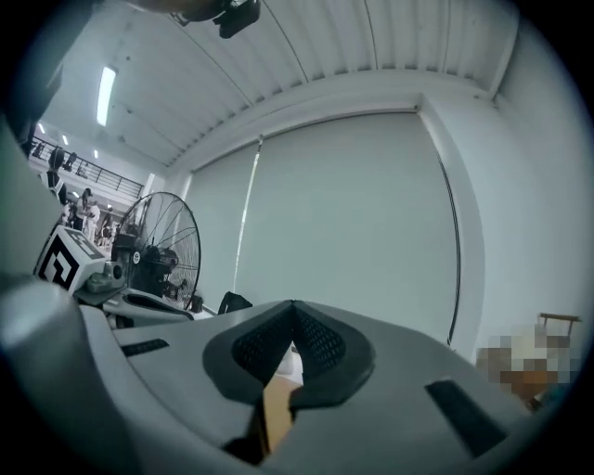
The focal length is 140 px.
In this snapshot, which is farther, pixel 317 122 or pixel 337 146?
pixel 317 122

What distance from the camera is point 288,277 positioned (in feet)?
3.492

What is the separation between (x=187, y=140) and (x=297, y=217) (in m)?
2.652

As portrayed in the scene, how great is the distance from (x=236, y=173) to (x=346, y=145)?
1337 mm

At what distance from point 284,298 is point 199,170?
2.686m

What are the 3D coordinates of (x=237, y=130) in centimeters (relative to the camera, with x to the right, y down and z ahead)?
(-79.5, -142.9, 162.1)

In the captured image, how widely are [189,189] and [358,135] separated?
2.787m

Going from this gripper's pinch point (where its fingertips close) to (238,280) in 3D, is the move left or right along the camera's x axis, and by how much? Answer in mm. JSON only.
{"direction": "left", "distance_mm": 523}

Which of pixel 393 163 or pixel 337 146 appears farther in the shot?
pixel 337 146

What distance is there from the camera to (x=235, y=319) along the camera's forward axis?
72 millimetres

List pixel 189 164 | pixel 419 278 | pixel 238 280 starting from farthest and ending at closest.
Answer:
1. pixel 189 164
2. pixel 238 280
3. pixel 419 278

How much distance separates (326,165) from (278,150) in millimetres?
616

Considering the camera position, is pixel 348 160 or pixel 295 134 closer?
pixel 348 160

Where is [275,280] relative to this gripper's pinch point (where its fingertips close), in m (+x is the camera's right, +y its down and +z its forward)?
(-0.149, 0.337, 0.997)

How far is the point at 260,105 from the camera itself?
53.06 inches

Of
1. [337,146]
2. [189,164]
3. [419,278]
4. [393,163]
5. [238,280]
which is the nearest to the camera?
[419,278]

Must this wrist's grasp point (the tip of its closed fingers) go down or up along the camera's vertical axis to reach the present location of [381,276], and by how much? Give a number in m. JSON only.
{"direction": "down", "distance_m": 0.235}

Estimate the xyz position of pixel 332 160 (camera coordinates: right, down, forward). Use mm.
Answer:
(333, -623, 1116)

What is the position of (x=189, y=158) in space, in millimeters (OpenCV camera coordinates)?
(-2063, -1477, 2202)

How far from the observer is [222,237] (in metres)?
1.483

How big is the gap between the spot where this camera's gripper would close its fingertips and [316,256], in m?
0.930

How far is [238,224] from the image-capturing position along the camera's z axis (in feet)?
4.644

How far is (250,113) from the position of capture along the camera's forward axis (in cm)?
144.4

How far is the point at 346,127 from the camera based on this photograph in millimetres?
1128

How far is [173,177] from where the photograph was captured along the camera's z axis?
246.3 cm

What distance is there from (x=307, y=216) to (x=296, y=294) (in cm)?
61.2

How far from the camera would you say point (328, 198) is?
106.8 centimetres
